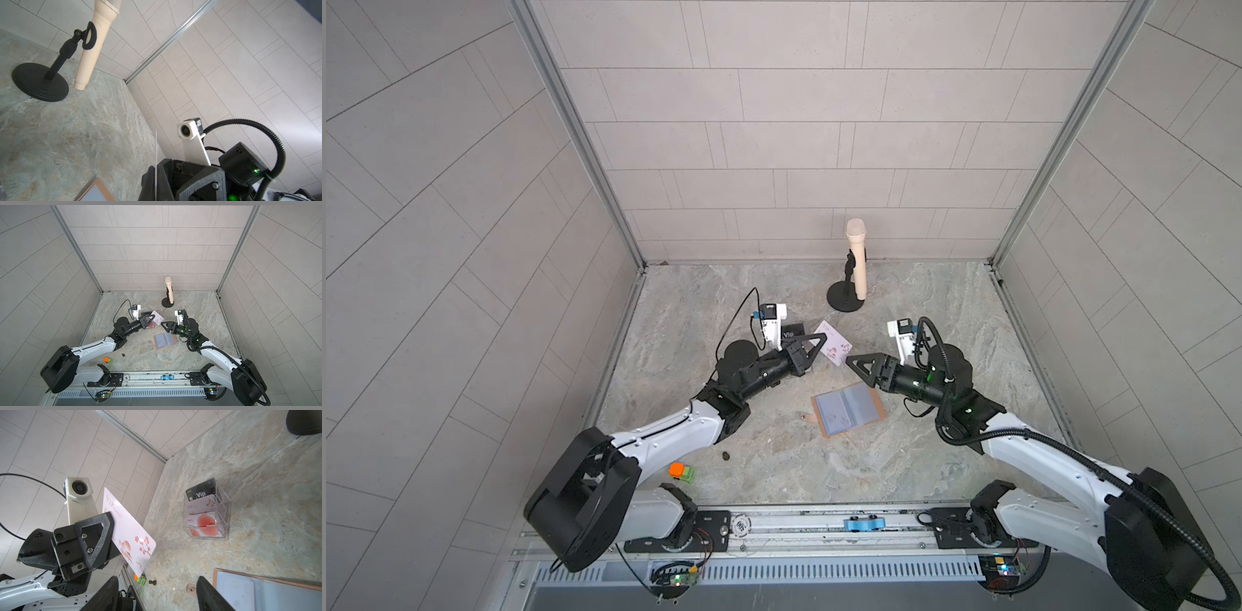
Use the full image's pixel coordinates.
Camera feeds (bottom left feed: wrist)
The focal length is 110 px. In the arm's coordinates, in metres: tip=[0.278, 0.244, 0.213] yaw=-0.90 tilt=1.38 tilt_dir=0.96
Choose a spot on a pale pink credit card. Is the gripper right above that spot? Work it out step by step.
Pale pink credit card: pixel (128, 535)
Spot straight below the gripper: (262, 606)
Offset right in the image ≈ -0.018 m
Offset up in the image ≈ 0.043 m
Image right, in the arm's axes = (cos(yaw), sin(yaw)) = (cos(-0.90), sin(-0.90)) = (0.622, -0.783)
Image up, in the arm's axes = (-sin(yaw), cos(yaw)) = (0.783, 0.622)
Move = offset right × image right + offset up × image up = -0.018 × (0.622, -0.783) + 0.043 × (0.783, 0.622) = (0.022, 0.041) m
Goal = tip + move = (0.278, 0.244) + (0.022, 0.041) = (0.300, 0.285) m
Distance to move = √(0.022² + 0.041²) = 0.047 m
Lined up (within 0.02 m)? 0.047 ≥ 0.02, so no
